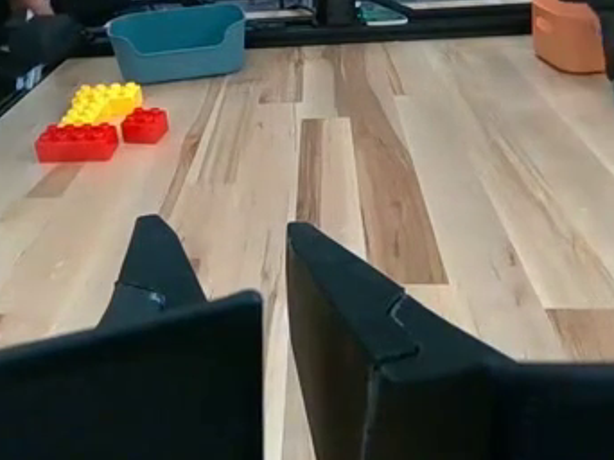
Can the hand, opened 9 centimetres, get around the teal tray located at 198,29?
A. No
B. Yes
A
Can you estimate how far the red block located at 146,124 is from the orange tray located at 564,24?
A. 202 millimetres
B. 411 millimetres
B
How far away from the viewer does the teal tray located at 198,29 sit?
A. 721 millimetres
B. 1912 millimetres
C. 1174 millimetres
A
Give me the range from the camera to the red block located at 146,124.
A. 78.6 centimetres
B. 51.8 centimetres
B
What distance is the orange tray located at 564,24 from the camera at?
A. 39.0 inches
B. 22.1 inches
B
